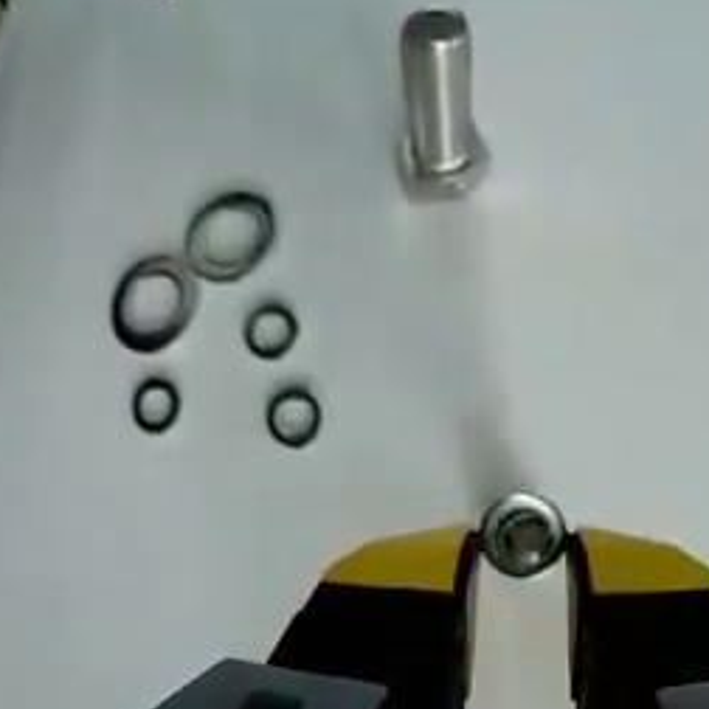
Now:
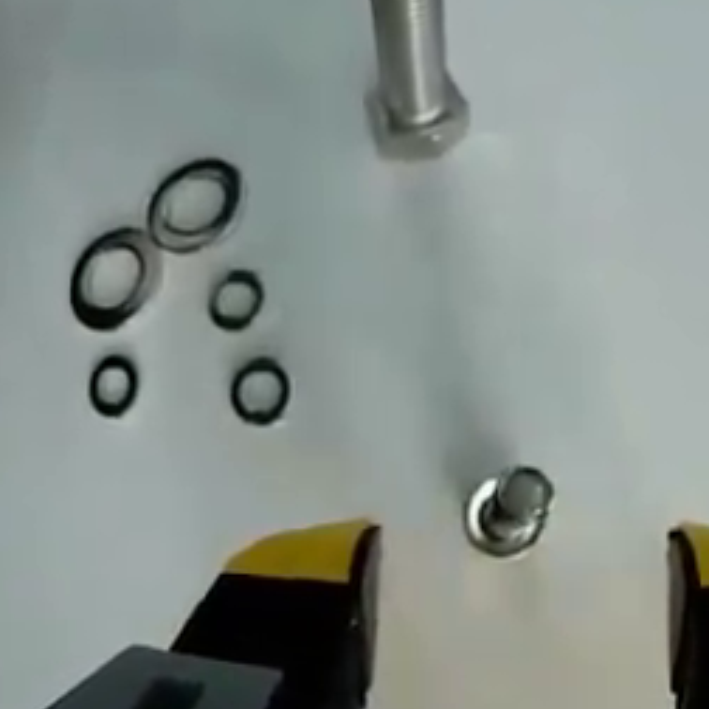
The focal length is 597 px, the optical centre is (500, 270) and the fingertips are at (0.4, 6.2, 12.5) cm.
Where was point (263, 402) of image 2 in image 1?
[297, 427]
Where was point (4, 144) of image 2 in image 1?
[38, 163]
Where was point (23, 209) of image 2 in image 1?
[61, 233]
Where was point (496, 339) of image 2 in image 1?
[514, 376]
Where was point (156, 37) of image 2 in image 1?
[188, 65]
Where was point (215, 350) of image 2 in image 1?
[251, 376]
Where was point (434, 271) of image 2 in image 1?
[457, 309]
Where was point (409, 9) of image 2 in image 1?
[439, 73]
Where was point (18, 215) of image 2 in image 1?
[55, 235]
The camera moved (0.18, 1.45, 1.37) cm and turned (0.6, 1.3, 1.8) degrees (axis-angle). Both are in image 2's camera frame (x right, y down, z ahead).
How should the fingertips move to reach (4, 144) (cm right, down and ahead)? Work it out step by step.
Same point in image 1: (38, 163)
Lens distortion: too large to triangulate
Depth ≈ 18.5 cm
Right of the camera ≈ -21.3 cm
Down from the camera ≈ -5.4 cm
Offset = (right, down, depth) - fingertips = (-21.3, -5.4, 18.5) - (0.4, 6.2, 12.5) = (-21.7, -11.6, 6.0) cm
Between the fingers? no
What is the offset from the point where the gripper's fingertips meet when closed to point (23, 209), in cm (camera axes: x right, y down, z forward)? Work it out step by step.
Same point in image 1: (61, 233)
Lens distortion: too large to triangulate
Depth ≈ 17.1 cm
Right of the camera ≈ -18.0 cm
Down from the camera ≈ -2.3 cm
Offset = (right, down, depth) - fingertips = (-18.0, -2.3, 17.1) - (0.4, 6.2, 12.5) = (-18.4, -8.5, 4.6) cm
Between the fingers? no
